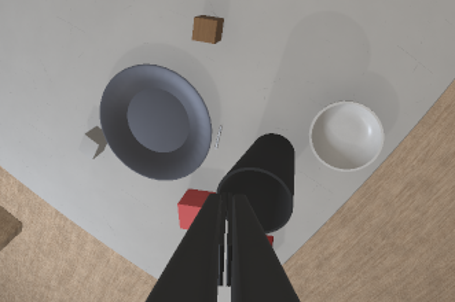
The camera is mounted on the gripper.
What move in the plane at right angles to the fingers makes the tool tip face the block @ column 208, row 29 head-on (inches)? left: 0.9 inches / up: 2.5 inches
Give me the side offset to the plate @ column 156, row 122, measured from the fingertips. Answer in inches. left: 3.9 inches
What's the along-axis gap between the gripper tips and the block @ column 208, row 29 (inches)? 12.0 inches
